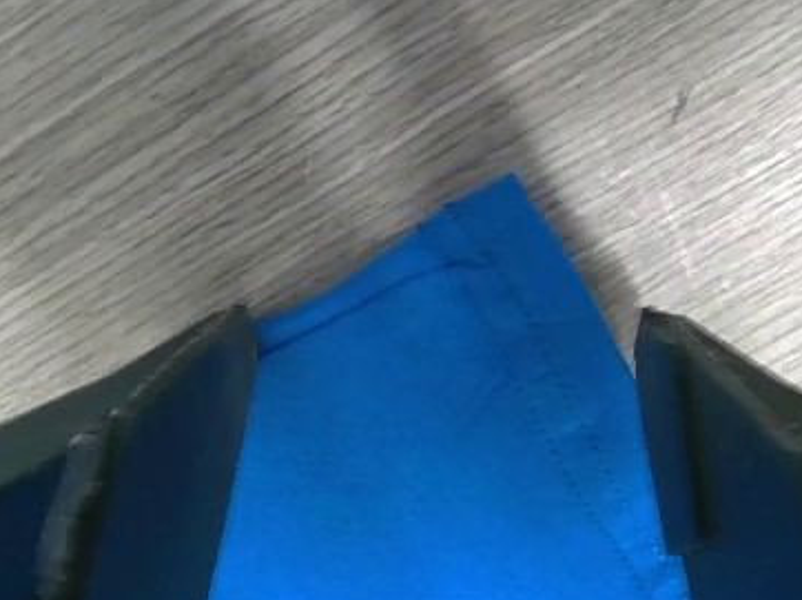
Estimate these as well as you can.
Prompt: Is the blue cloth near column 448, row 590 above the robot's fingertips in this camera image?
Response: no

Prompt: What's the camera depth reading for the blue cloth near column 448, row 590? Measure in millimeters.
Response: about 171 millimetres

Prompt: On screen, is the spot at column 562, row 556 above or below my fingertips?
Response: below

